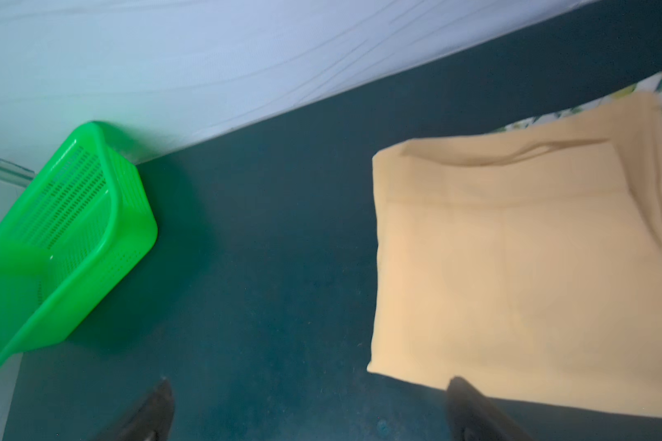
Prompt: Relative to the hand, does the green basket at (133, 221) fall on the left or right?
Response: left

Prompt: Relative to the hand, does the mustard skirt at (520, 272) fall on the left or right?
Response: right

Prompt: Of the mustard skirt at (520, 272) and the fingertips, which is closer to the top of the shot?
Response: the mustard skirt at (520, 272)

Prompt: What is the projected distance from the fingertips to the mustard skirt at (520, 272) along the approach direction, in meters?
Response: ~0.126 m

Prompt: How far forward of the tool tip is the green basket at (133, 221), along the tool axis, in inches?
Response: ~12.6 in

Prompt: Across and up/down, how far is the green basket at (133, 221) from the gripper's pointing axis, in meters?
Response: left by 0.253 m, then down by 0.076 m

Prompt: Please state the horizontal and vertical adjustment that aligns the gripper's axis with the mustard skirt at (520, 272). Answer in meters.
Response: right by 0.177 m, then down by 0.037 m

